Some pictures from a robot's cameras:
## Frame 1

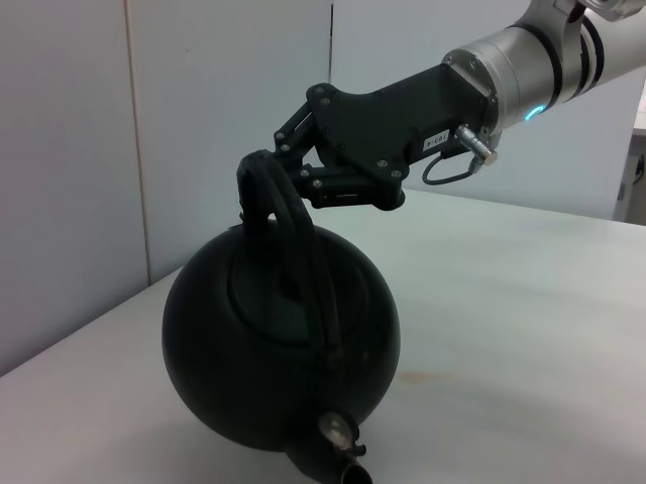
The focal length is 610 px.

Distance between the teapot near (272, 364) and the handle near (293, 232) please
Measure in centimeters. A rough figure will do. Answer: 6
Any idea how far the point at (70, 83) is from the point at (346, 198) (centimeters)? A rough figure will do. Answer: 26
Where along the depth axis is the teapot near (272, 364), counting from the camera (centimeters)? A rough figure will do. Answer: 29
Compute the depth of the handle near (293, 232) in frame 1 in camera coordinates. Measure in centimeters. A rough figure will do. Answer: 27
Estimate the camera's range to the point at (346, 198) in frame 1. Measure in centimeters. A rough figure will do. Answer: 32
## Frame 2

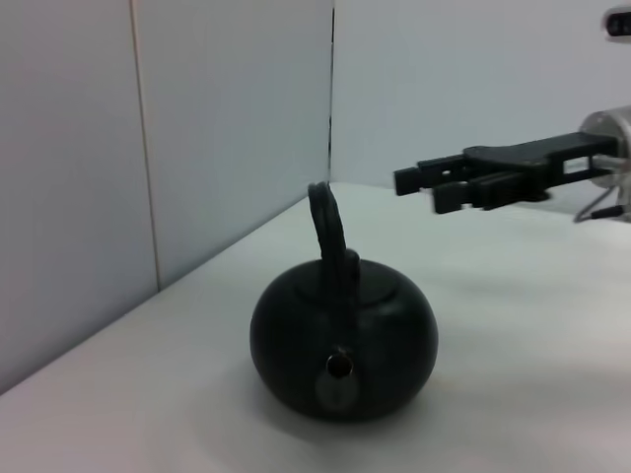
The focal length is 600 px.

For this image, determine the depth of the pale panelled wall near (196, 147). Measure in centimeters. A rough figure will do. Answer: 60
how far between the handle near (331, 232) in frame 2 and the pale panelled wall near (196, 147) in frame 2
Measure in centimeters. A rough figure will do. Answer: 29
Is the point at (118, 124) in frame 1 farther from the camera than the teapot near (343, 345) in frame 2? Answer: Yes
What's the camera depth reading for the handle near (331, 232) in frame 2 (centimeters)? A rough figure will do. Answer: 35
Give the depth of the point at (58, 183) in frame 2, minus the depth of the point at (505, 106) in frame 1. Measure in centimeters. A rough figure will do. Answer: 13
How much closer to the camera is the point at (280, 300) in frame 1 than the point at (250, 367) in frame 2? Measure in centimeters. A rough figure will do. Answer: 16
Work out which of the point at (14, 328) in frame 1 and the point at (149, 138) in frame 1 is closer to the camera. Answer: point at (14, 328) in frame 1
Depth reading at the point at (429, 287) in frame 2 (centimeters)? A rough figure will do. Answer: 60
